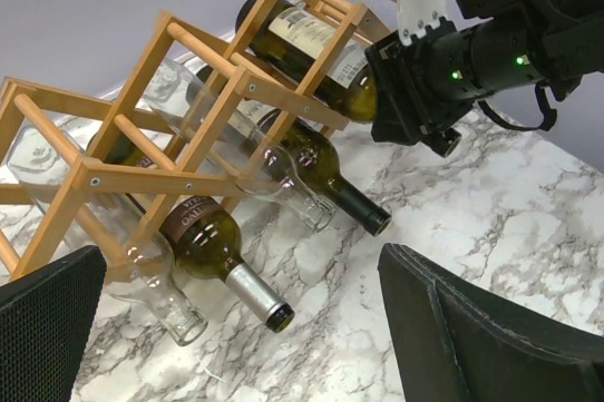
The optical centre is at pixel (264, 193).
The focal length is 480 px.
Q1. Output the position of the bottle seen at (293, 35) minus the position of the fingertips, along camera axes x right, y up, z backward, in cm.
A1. (4.0, 19.5, -38.5)

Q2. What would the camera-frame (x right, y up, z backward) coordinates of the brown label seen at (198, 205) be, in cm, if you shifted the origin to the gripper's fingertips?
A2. (-5.6, 0.8, -32.0)

